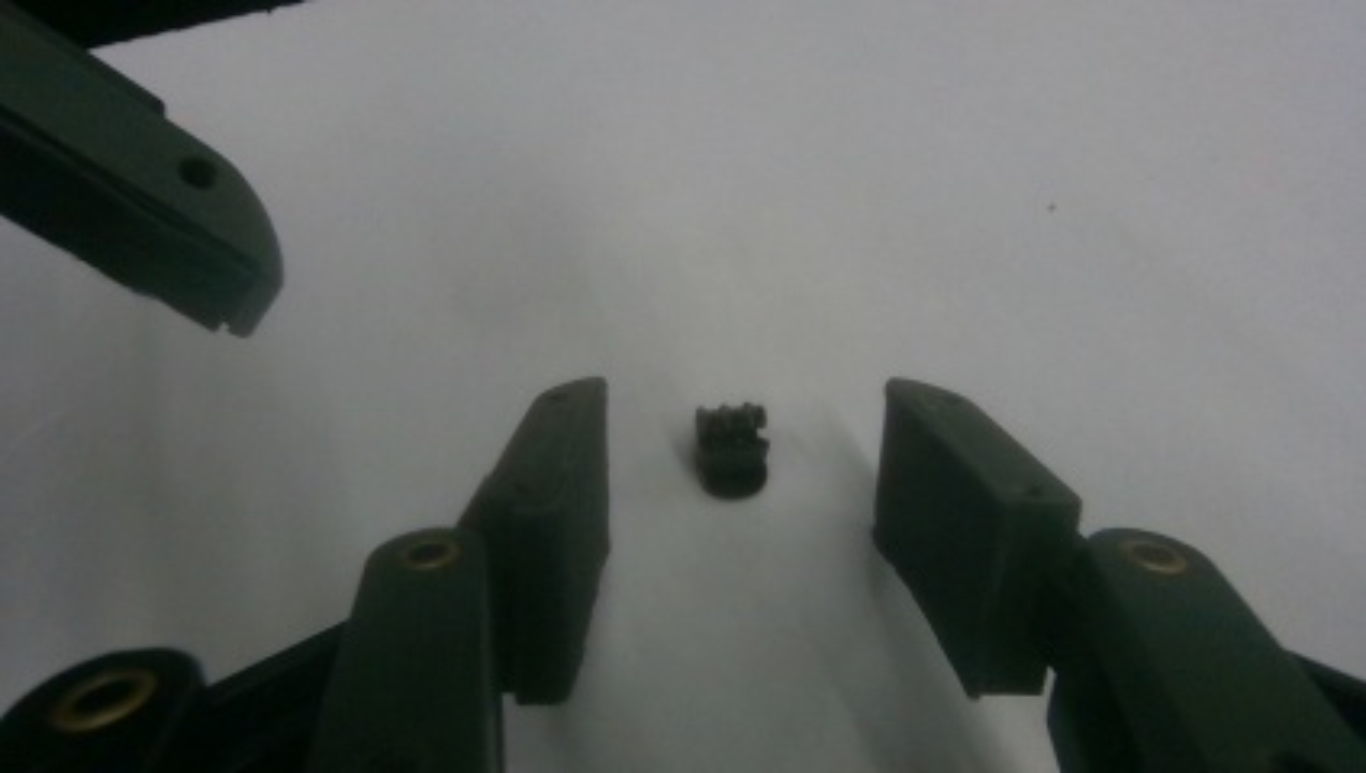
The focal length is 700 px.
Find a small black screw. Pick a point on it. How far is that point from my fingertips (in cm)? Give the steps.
Where the fingertips would meet: at (736, 440), depth ≈ 11.2 cm
Small black screw: at (732, 446), depth ≈ 11.5 cm
Ahead = object depth - fingertip depth = 11.5 - 11.2 = 0.3 cm
Right of the fingertips ≈ 0.0 cm
Down from the fingertips ≈ 0.1 cm
Total distance = √(ahead² + right² + down²) = √(0.3² + 0.0² + 0.1²) = 0.3 cm
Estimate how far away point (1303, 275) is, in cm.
13.5
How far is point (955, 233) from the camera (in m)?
0.146
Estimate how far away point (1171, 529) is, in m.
0.110
